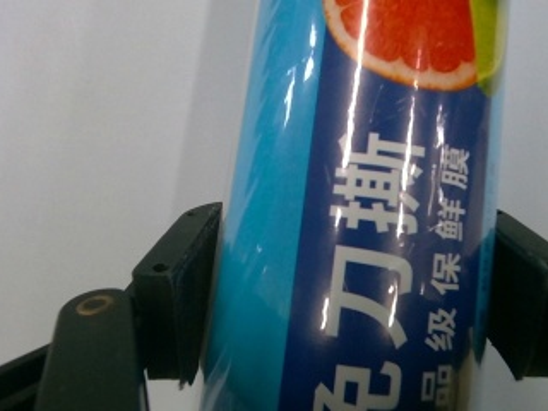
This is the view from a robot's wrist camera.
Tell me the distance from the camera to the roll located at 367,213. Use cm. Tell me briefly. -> Around 6.3 centimeters.
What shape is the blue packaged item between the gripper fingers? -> A long cylinder
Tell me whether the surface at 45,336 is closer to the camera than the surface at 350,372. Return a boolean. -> false
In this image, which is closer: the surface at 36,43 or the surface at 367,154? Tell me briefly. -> Looks like the surface at 367,154.
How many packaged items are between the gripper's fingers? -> Just one
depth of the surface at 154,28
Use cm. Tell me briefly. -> Roughly 13.7 centimeters.
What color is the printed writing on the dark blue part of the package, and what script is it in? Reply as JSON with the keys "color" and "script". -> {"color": "white", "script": "Chinese"}
